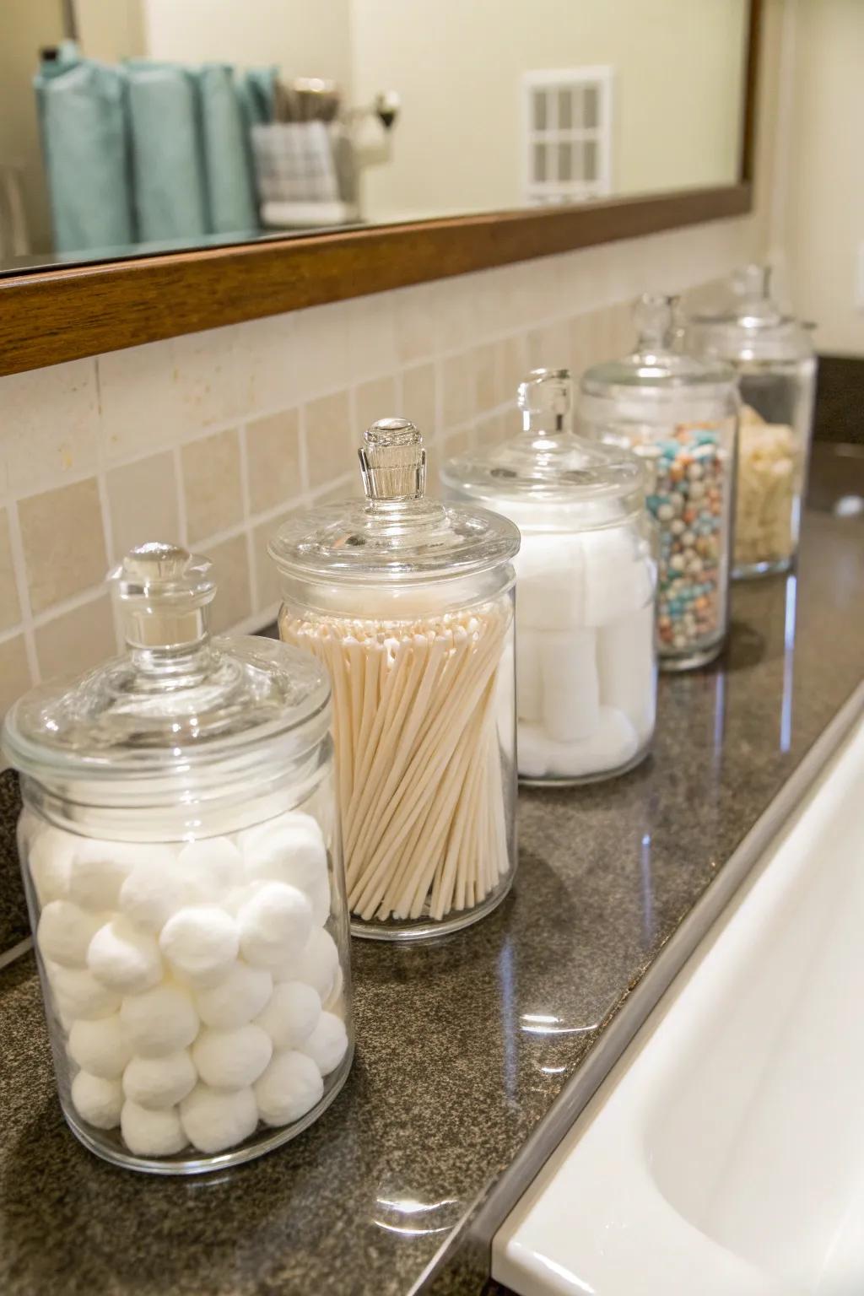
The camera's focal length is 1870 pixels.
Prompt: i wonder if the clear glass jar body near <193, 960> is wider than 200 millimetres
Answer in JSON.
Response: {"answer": false}

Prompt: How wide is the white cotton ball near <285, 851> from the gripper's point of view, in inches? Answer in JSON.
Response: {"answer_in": 1.1}

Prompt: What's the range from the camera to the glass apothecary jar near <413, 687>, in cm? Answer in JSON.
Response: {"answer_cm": 75.7}

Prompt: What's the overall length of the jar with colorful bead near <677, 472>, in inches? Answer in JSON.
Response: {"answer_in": 8.4}

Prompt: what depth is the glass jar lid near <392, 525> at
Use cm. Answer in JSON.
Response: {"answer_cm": 78.0}

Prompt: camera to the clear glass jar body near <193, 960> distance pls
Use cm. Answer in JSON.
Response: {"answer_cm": 64.2}

